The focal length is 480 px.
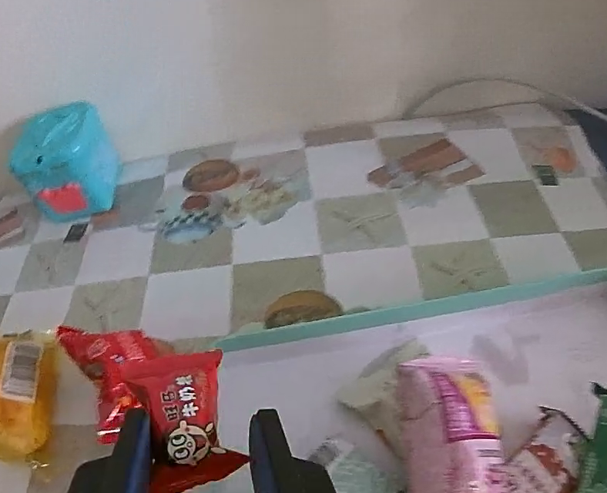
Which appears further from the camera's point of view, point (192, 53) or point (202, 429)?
point (192, 53)

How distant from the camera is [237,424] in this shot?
26.2cm

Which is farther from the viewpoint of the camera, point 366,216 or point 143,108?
point 143,108

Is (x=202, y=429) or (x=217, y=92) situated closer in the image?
(x=202, y=429)

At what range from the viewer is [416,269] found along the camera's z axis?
1.093ft

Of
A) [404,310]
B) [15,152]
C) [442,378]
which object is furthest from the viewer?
[15,152]

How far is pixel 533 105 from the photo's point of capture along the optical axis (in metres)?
0.435

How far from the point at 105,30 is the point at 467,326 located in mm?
369

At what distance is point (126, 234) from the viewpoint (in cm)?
38.8

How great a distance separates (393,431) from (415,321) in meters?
0.073

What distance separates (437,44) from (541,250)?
8.12 inches

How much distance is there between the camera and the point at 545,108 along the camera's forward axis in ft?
1.425

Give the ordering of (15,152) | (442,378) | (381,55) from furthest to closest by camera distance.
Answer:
1. (381,55)
2. (15,152)
3. (442,378)

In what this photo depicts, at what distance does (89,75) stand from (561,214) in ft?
1.408

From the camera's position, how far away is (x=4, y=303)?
348 millimetres

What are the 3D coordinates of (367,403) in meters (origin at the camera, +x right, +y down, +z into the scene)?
(0.038, 0.087, 0.257)

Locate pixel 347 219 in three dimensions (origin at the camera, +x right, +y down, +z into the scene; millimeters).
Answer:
(35, -22, 373)

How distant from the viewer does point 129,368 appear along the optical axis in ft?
0.386

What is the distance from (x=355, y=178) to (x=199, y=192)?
0.138 metres

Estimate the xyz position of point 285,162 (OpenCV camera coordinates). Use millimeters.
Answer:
(-15, -75, 422)

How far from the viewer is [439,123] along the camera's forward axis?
1.420 feet

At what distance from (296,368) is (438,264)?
0.428 feet

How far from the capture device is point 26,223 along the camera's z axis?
419 millimetres
